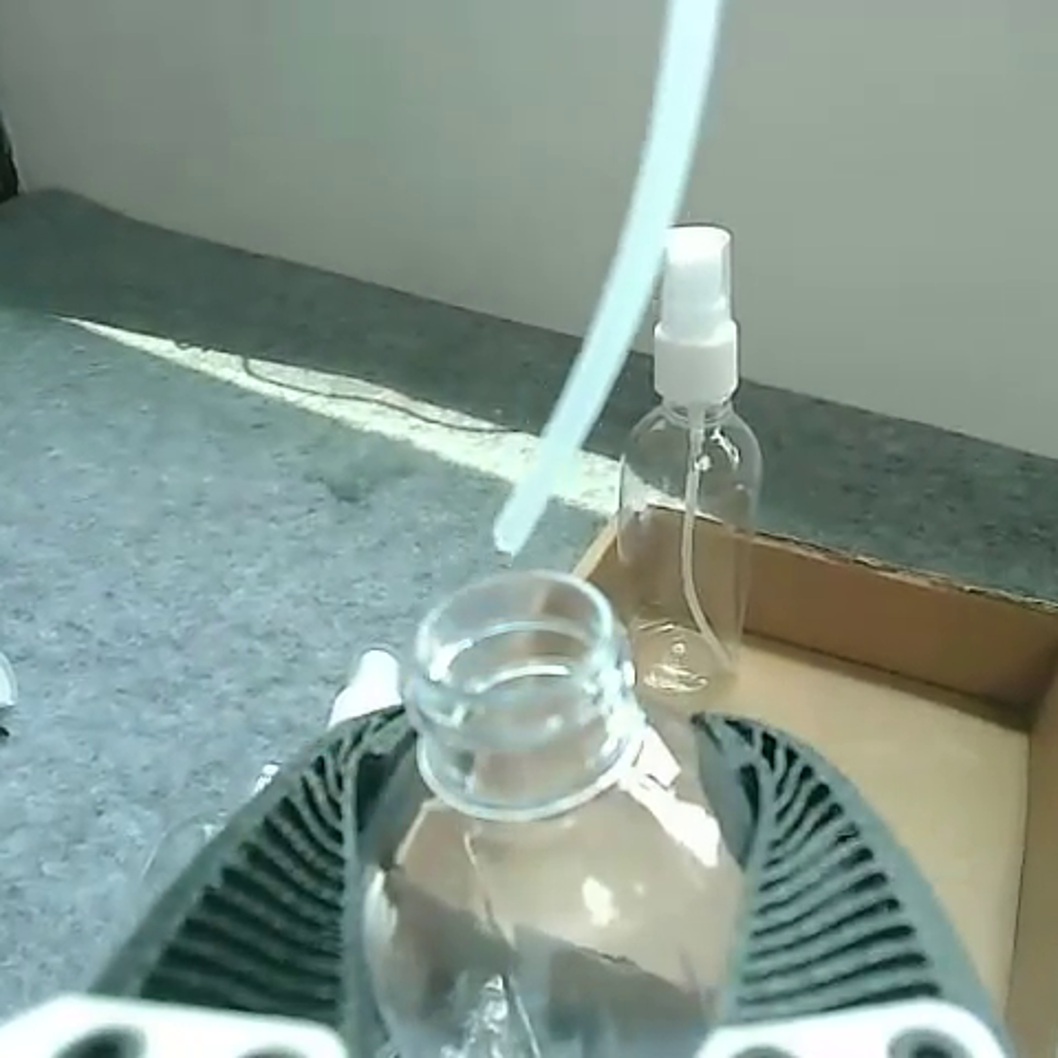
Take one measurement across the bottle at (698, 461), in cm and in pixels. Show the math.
Physical size ~ 3.9 cm
Edges: (625, 453), (761, 468)
Apparent size = sqrt((761 - 625)**2 + (468 - 453)**2) = 137 px
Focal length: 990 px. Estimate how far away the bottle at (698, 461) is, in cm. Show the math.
Distance from the camera = focal length * physical size / apparent size = 990 * 3.9 / 137 = 28.2 cm
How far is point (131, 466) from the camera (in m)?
0.422
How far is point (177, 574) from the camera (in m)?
0.366
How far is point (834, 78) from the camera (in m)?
0.409
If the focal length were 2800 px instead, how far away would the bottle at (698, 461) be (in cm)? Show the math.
Distance from the camera = focal length * physical size / apparent size = 2800 * 3.9 / 137 = 79.7 cm
